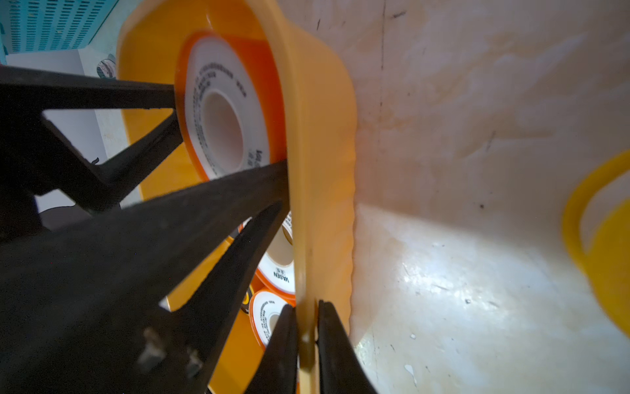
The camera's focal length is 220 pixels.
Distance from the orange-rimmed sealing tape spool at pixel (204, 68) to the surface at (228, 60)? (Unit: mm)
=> 19 millimetres or so.
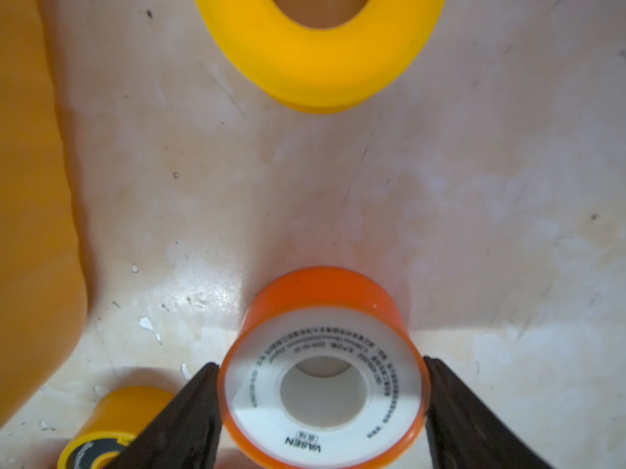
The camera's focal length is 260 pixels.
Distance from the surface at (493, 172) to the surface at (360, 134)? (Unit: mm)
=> 50 millimetres or so.
